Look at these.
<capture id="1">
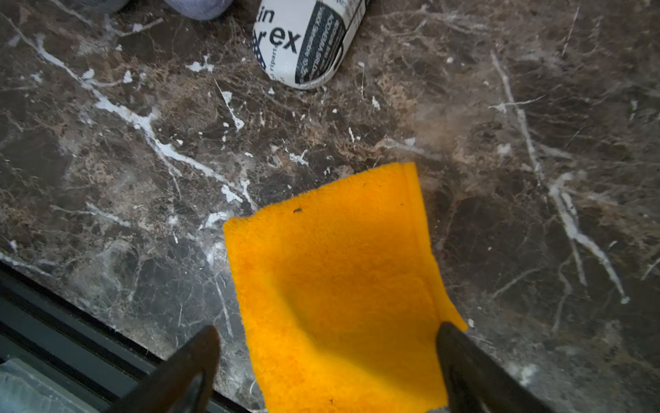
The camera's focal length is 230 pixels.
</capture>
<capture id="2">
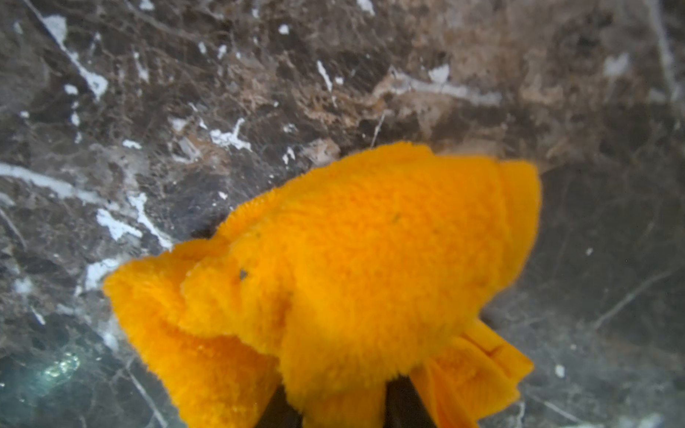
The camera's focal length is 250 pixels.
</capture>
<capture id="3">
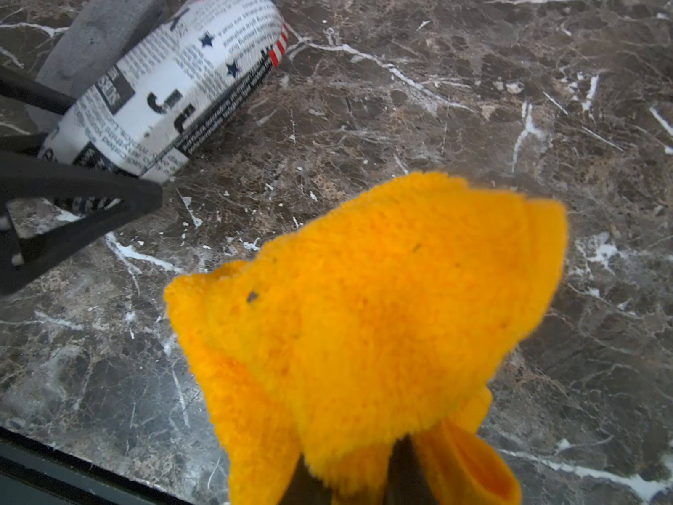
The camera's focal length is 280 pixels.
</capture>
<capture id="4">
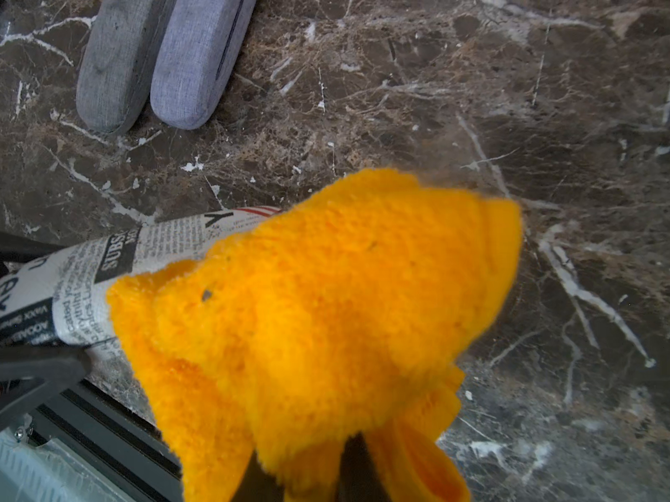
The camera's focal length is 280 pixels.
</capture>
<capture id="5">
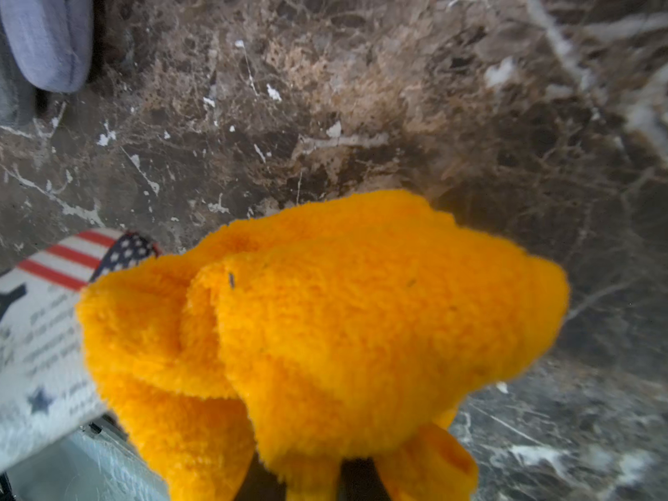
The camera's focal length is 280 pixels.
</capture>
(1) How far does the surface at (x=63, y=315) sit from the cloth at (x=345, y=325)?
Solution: Around 9.4 cm
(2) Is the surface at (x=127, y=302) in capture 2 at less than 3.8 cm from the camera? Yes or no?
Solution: No
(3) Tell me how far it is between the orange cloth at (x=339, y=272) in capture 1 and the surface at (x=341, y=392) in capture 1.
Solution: Around 5.8 cm
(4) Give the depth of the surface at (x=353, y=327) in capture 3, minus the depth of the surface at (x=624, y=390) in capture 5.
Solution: -4.6 cm
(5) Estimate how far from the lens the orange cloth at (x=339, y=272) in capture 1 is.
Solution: Around 11.9 cm
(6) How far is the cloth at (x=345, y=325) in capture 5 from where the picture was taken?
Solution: Around 6.5 cm
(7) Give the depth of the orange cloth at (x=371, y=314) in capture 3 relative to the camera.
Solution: Around 6.4 cm
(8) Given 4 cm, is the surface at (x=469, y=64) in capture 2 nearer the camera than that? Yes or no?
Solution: No
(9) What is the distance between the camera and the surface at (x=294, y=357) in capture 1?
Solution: Around 12.6 cm
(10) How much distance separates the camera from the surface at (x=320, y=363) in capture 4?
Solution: Around 6.1 cm
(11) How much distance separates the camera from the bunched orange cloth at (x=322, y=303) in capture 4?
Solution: Around 6.2 cm
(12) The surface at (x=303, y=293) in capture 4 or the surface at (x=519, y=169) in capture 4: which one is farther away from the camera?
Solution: The surface at (x=519, y=169) in capture 4
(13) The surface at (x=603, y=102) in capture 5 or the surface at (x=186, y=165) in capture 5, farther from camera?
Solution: The surface at (x=186, y=165) in capture 5
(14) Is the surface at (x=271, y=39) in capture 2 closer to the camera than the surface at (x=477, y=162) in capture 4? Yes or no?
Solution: Yes
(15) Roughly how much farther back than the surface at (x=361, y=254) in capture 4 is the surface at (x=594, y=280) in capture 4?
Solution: Around 11.4 cm
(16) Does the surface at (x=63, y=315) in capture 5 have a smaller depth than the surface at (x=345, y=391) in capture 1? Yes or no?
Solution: Yes
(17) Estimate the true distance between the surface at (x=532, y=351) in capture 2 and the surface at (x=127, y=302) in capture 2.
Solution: Around 15.5 cm
